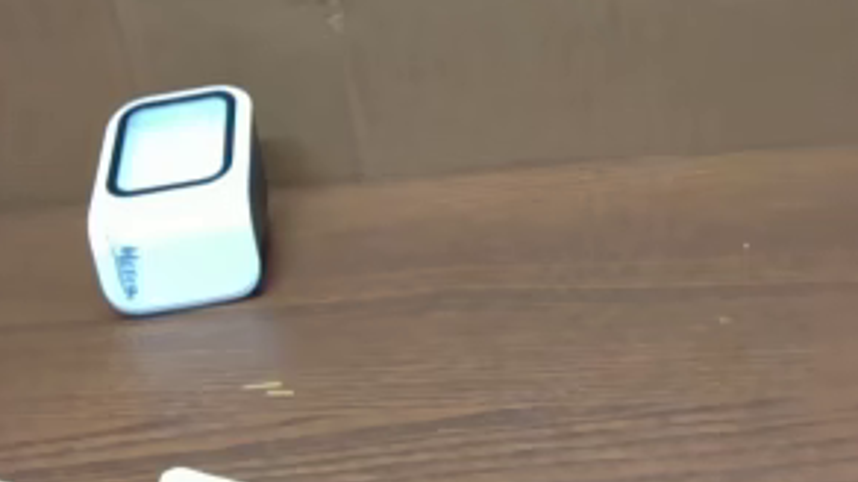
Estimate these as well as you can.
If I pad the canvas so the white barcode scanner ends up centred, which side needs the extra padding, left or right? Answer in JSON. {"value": "left"}
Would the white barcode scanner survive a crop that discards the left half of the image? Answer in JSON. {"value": "no"}
